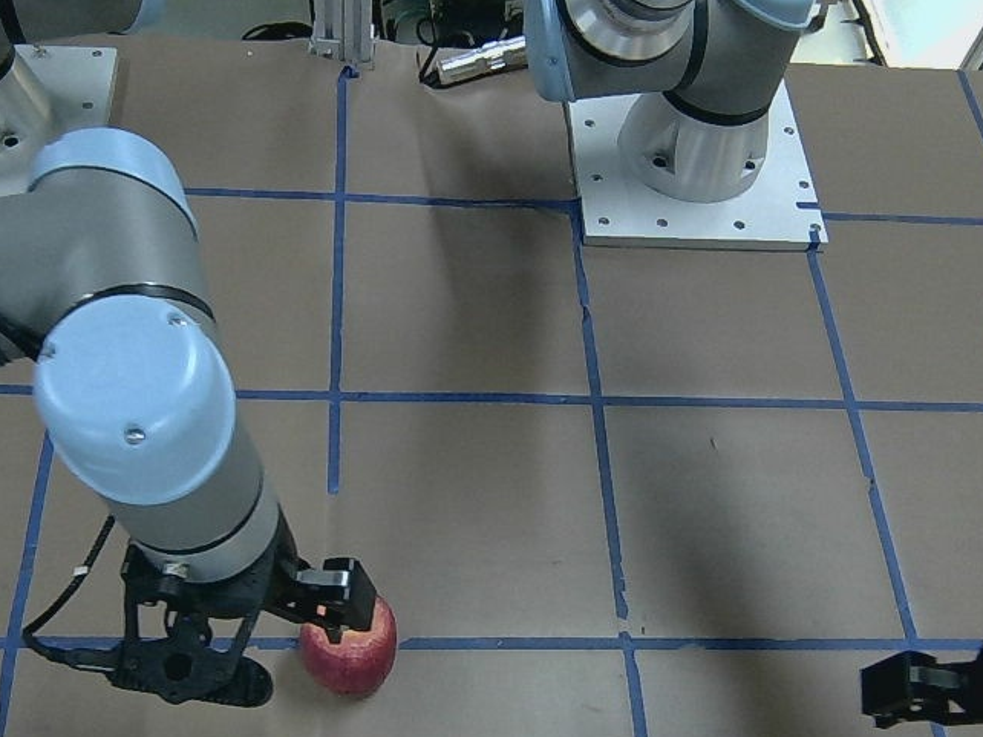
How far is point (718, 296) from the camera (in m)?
1.05
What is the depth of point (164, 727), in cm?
81.1
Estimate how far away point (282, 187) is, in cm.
109.4
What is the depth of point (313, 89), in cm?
116.1
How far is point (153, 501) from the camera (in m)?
0.46
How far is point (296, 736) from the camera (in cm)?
81.6
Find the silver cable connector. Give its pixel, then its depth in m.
(463, 65), 1.175 m
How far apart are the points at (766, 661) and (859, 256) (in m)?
0.47
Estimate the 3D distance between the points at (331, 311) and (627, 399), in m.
0.29
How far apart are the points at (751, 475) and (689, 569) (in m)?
0.12
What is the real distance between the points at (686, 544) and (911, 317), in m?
0.36
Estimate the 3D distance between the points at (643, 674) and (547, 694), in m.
0.08
